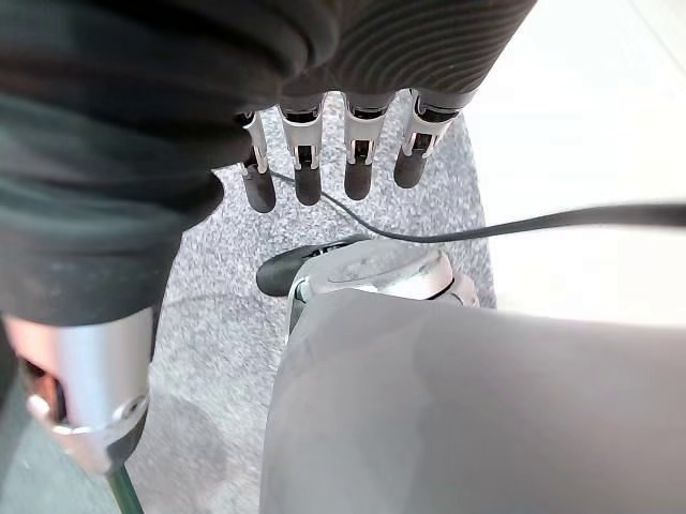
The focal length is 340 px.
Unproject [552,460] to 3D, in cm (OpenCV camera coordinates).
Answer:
(5.0, 4.1, 7.4)

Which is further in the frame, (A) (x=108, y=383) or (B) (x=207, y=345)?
(B) (x=207, y=345)

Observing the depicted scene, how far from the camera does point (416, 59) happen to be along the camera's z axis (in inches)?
2.83

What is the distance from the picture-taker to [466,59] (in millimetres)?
74

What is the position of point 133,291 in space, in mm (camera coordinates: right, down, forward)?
(-33, 3, 58)

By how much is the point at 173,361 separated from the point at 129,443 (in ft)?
1.67

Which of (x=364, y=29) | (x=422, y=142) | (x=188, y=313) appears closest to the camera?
(x=364, y=29)

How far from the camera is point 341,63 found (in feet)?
0.24

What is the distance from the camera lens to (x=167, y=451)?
57.2 cm

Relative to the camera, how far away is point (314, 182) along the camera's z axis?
17.0 centimetres

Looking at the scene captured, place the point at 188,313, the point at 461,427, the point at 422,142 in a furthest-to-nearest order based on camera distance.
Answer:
the point at 188,313 > the point at 422,142 > the point at 461,427

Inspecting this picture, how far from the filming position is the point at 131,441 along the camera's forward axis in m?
0.10

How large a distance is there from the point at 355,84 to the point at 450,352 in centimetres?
8.8

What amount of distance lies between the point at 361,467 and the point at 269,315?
484 mm

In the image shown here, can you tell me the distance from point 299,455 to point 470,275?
22.31 inches

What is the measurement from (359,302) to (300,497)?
100mm

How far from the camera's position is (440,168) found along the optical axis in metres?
0.57

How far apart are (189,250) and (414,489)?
0.53m

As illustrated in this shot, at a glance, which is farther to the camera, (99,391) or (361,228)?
(361,228)

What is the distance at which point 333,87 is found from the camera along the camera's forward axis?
8.7 centimetres

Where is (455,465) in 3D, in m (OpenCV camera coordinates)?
(0.030, 0.045, 0.079)

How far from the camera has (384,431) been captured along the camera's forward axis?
93mm

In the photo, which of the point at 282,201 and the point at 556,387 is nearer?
the point at 556,387
